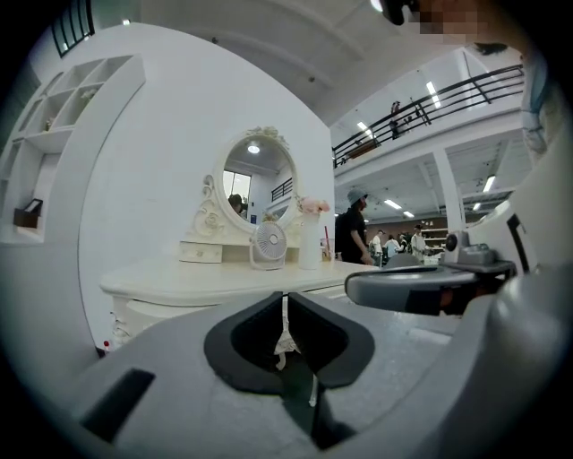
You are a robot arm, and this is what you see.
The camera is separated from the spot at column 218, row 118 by 0.634 meters.
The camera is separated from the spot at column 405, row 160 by 2.031 meters.
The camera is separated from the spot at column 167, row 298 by 0.187 meters.
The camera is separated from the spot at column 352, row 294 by 0.099 meters.
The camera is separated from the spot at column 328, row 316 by 0.061 meters.
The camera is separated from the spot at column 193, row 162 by 0.574 meters.
